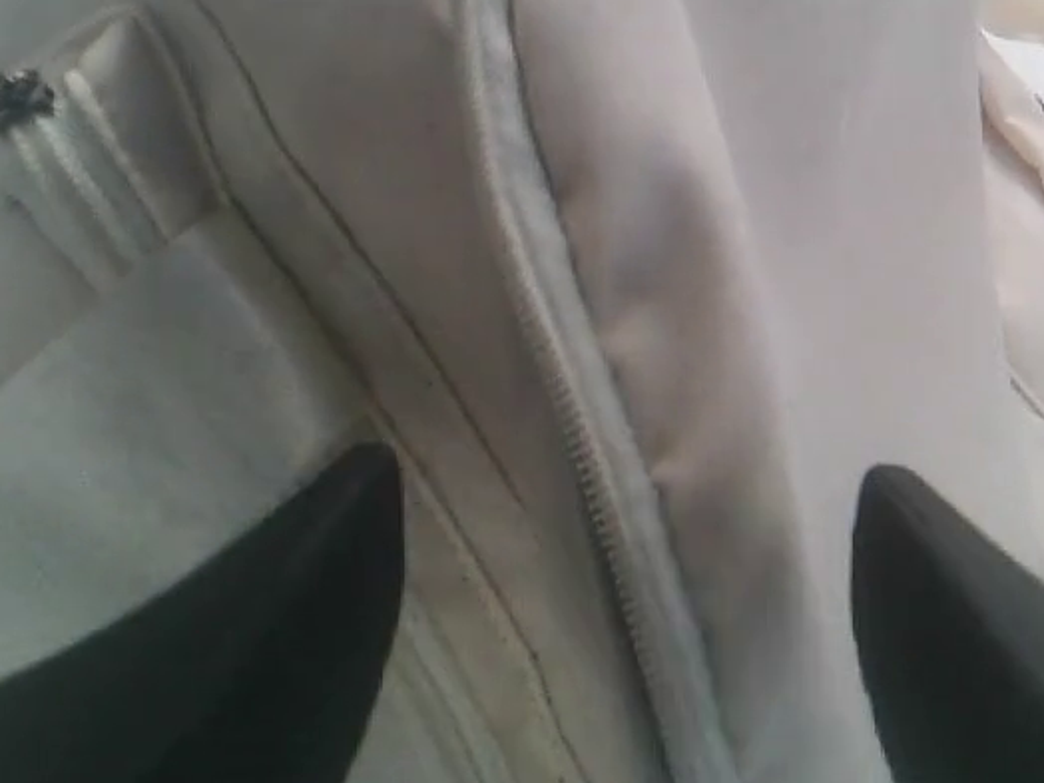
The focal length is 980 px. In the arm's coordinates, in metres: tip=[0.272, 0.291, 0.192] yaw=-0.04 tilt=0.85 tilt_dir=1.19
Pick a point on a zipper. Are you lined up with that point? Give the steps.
Zipper: pixel (558, 369)
Where the gripper would land if lowered straight down: (630, 532)
Error right in the picture ≈ -0.011 m
Error up in the picture ≈ 0.019 m
Picture right, in the arm's axes = (cos(yaw), sin(yaw)) = (cos(-0.04), sin(-0.04)) = (0.999, -0.040)
Picture up, in the arm's axes = (-sin(yaw), cos(yaw)) = (0.040, 0.999)
Move = error right × picture right + error up × picture up = -0.011 × (0.999, -0.040) + 0.019 × (0.040, 0.999) = (-0.010, 0.019) m
Target = tip + move = (0.272, 0.291) + (-0.010, 0.019) = (0.262, 0.310) m
Distance to move = √((-0.010)² + 0.019²) = 0.021 m
Lined up (within 0.02 m)? 0.021 ≥ 0.02, so no
